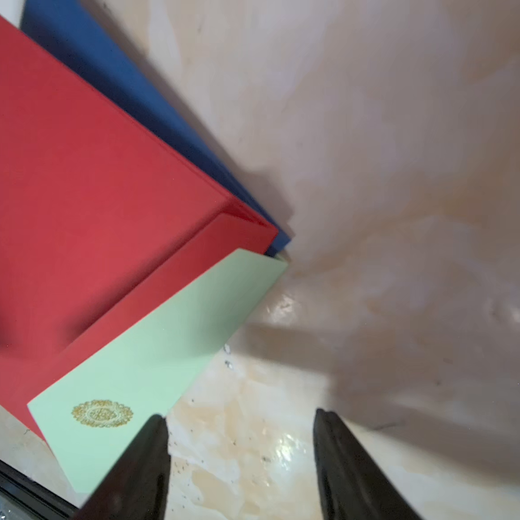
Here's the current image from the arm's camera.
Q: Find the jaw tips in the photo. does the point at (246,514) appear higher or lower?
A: In the photo, the point at (246,514) appears lower than the jaw tips.
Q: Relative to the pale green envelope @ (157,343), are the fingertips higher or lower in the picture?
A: In the picture, the fingertips appear lower than the pale green envelope @ (157,343).
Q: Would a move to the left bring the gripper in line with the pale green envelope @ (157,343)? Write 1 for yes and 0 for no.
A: 1
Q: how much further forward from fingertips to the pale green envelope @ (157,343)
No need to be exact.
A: 0.03 m more.
